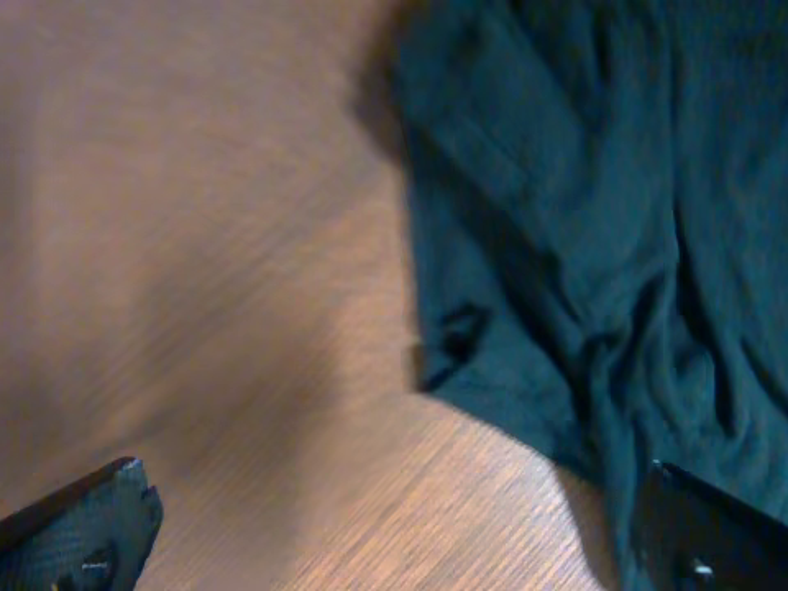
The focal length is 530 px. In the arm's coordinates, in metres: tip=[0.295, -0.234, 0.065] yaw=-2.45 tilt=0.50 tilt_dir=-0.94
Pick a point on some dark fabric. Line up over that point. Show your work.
Dark fabric: at (668, 146)
Going straight down, the gripper lands at: (388, 420)
Error right in the picture ≈ 0.094 m
Error up in the picture ≈ 0.091 m
Picture right, in the arm's axes = (cos(yaw), sin(yaw)) = (cos(-2.45), sin(-2.45)) = (-0.770, -0.638)
Picture up, in the arm's axes = (-sin(yaw), cos(yaw)) = (0.638, -0.770)
Move = error right × picture right + error up × picture up = 0.094 × (-0.770, -0.638) + 0.091 × (0.638, -0.770) = (-0.014, -0.130) m
New position = tip + move = (0.295, -0.234) + (-0.014, -0.130) = (0.281, -0.364) m
Length of the move = √((-0.014)² + (-0.130)²) = 0.131 m
Lined up already (within 0.02 m)? 0.131 ≥ 0.02, so no
